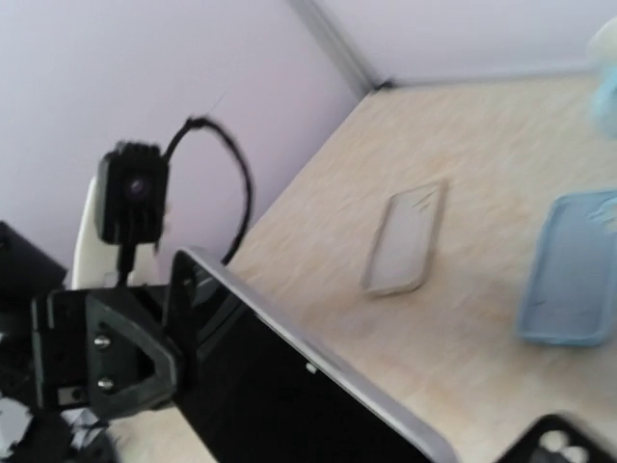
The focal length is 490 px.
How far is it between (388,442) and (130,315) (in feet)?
0.479

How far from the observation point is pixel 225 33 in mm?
789

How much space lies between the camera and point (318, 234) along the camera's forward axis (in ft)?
2.200

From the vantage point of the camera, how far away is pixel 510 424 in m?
0.326

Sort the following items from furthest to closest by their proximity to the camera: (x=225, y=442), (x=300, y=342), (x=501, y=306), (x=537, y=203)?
(x=537, y=203)
(x=501, y=306)
(x=225, y=442)
(x=300, y=342)

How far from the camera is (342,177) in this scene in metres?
0.738

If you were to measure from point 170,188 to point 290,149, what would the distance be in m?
0.234

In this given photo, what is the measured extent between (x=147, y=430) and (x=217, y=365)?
0.514m

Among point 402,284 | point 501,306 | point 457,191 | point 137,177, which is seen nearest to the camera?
point 137,177

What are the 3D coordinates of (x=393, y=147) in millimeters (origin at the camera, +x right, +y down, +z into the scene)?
(131, -123, 703)

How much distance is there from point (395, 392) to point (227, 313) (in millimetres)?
291

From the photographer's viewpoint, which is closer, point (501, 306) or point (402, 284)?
point (501, 306)

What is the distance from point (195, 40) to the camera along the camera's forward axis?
0.766 m

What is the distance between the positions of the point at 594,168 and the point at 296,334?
16.32 inches

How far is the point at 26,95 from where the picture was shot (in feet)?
2.131

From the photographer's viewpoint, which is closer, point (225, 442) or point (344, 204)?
point (225, 442)

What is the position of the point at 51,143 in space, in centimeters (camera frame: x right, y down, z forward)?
(-37.7, -13.2, 68.2)

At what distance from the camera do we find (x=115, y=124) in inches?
28.58

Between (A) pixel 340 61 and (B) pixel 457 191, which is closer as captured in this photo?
(B) pixel 457 191

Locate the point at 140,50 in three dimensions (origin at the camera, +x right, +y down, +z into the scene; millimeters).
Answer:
(-256, -284, 725)

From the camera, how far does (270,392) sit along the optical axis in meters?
0.147

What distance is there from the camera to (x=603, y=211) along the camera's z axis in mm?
389

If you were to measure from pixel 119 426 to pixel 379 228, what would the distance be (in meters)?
0.465
